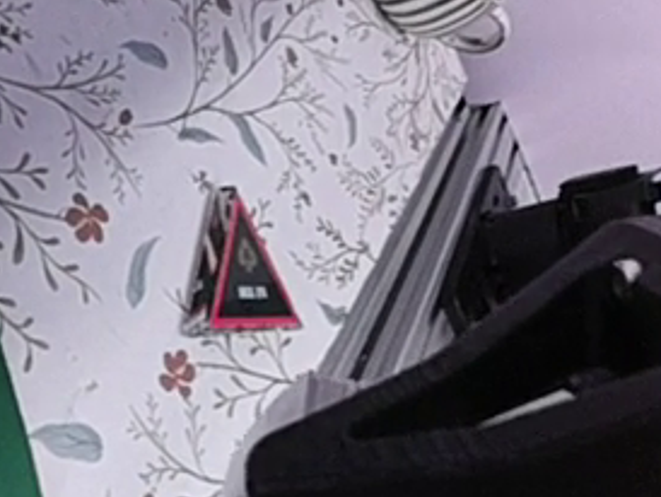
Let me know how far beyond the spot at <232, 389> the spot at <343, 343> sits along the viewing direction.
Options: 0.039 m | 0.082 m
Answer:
0.082 m
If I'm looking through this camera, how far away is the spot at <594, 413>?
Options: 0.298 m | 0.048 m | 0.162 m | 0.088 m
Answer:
0.088 m
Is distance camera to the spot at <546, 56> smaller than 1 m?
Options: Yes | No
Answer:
Yes
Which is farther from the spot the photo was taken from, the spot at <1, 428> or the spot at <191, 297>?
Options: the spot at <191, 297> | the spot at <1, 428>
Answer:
the spot at <191, 297>
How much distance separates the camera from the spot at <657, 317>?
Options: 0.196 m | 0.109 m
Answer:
0.109 m
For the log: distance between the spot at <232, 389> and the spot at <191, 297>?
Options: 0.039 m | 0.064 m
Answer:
0.039 m
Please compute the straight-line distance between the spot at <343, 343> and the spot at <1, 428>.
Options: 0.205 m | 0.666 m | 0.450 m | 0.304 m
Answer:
0.205 m
